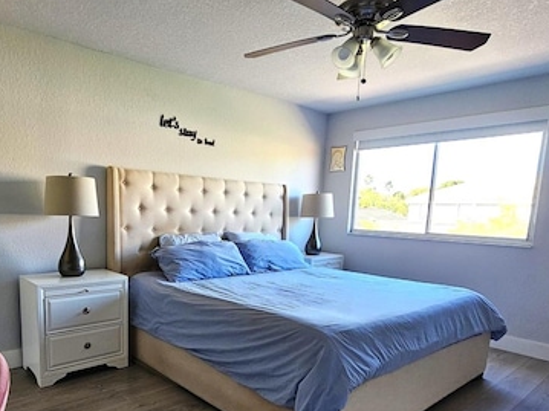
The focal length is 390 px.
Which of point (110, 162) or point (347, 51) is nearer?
point (347, 51)

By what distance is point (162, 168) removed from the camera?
351cm

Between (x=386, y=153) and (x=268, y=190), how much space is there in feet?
4.61

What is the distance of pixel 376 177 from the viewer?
4852 millimetres

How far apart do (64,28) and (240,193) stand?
205 cm

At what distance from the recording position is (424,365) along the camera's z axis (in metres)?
2.35

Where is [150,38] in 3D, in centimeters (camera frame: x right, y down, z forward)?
(-91, -116, 294)

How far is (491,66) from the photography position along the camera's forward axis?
3.66m

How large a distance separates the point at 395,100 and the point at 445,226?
1431mm

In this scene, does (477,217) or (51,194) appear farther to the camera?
(477,217)

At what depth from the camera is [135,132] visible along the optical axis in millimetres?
3317

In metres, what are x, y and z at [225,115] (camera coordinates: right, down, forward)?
(-0.52, -0.85, 4.05)

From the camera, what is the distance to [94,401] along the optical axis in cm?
219

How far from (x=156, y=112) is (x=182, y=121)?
271 mm

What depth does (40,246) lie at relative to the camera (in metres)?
2.75

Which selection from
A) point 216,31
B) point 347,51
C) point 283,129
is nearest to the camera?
point 347,51

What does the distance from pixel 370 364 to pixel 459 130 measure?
3.04 meters

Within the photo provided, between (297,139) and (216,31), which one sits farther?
(297,139)

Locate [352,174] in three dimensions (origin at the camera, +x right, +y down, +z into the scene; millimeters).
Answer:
(857, -304, 4963)

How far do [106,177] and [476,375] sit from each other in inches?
126

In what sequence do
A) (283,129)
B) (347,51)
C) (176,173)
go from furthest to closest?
(283,129)
(176,173)
(347,51)

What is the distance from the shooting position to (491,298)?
12.9 ft

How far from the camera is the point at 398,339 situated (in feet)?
6.81
